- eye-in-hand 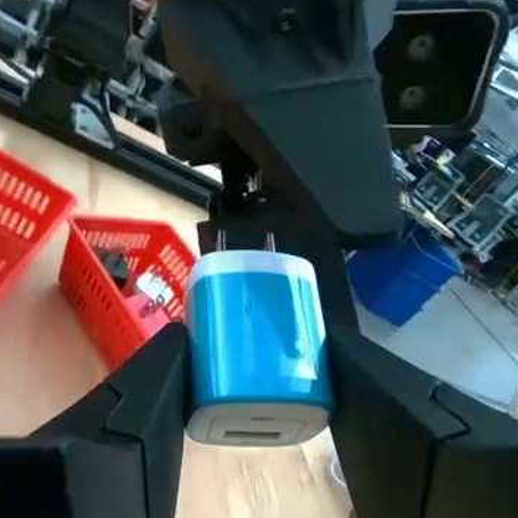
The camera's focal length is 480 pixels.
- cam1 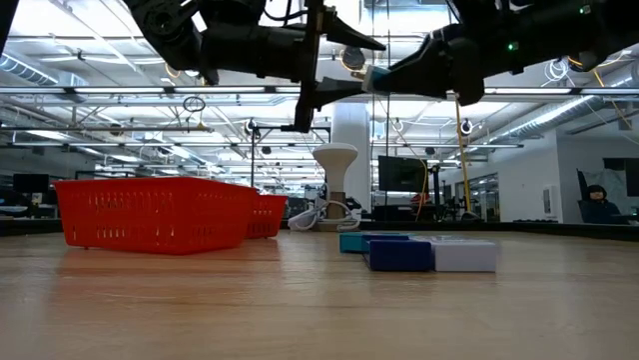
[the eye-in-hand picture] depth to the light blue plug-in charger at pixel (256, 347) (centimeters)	9
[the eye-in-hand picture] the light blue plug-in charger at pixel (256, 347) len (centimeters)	4
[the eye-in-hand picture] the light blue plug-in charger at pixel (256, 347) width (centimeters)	3
